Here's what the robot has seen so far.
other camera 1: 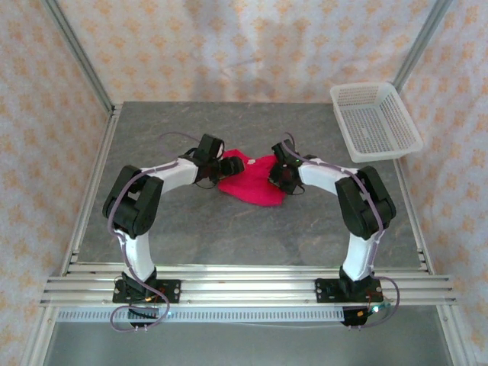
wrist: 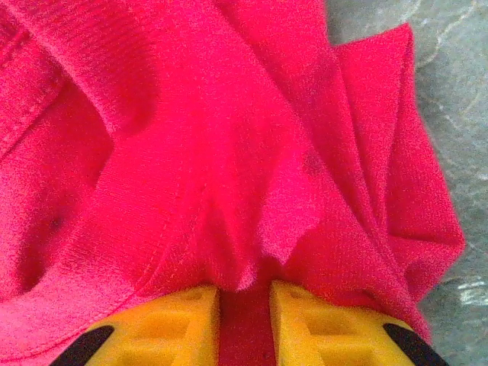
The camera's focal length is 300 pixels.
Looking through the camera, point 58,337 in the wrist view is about 97 mm away.
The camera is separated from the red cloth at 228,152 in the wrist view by 79 mm.
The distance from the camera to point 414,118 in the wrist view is 72 mm.
